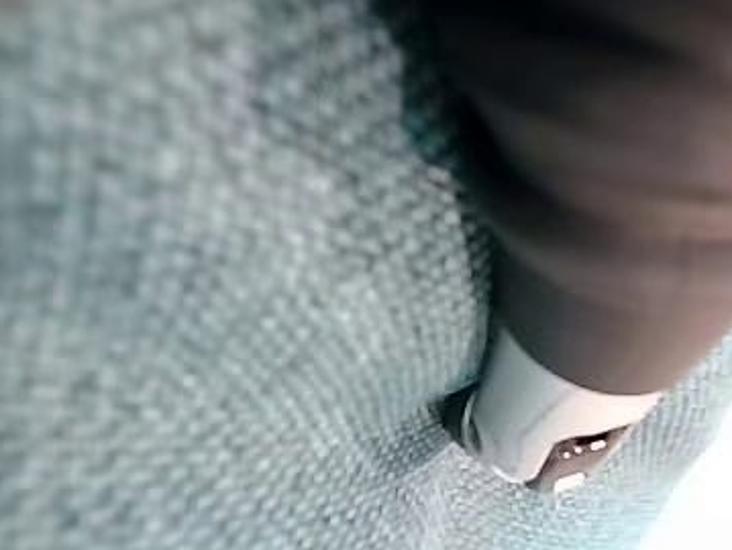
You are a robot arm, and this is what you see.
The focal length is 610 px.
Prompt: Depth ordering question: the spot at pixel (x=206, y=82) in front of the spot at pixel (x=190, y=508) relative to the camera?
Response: yes

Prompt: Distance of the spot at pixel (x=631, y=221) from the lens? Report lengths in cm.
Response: Relative to the camera, the spot at pixel (x=631, y=221) sits at a depth of 5.8cm.

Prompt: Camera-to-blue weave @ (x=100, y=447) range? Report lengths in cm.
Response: From where the picture was taken, the blue weave @ (x=100, y=447) is about 8.0cm away.

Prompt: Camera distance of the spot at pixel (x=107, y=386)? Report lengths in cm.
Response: The camera sees the spot at pixel (x=107, y=386) at a depth of 7.8cm.

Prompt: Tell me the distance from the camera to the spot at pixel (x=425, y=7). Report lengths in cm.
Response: The spot at pixel (x=425, y=7) lies at roughly 7.0cm from the camera.

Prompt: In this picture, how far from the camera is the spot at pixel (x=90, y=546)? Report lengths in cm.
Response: The camera is separated from the spot at pixel (x=90, y=546) by 8.1cm.

